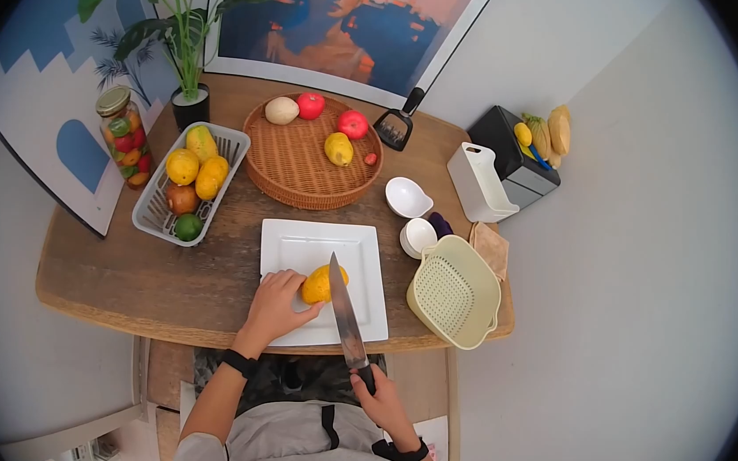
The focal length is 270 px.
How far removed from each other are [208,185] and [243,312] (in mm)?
235

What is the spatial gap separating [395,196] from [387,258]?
144mm

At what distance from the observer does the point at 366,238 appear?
57.2 cm

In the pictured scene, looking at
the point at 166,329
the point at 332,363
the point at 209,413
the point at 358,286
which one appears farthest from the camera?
the point at 332,363

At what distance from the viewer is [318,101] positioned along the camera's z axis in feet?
2.061

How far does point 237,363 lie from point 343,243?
1.020 feet

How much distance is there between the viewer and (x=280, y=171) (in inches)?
22.51

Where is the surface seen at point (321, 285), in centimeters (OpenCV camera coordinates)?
(-7.8, 9.0, 43.4)

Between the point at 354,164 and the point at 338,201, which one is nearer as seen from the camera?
the point at 338,201

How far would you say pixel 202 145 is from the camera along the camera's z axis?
0.439 metres

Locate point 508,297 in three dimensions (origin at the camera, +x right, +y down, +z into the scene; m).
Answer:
(0.405, 0.189, 0.691)

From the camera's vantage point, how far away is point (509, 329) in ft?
2.118

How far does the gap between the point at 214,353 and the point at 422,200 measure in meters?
0.592

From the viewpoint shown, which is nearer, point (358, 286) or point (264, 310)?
point (264, 310)

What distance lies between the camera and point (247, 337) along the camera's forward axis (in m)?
0.362

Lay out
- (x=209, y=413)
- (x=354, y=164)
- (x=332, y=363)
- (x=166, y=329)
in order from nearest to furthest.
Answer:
(x=209, y=413) < (x=166, y=329) < (x=332, y=363) < (x=354, y=164)

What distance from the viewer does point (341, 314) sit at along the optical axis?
43.0 cm

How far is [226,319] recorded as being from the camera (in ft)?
1.354

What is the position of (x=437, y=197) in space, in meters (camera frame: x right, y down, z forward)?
(0.193, -0.092, 0.738)

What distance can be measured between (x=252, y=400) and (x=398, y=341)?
323 millimetres

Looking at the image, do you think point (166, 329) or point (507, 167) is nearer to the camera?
point (166, 329)

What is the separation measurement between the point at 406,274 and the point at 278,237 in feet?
0.941

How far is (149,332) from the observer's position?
0.339 meters
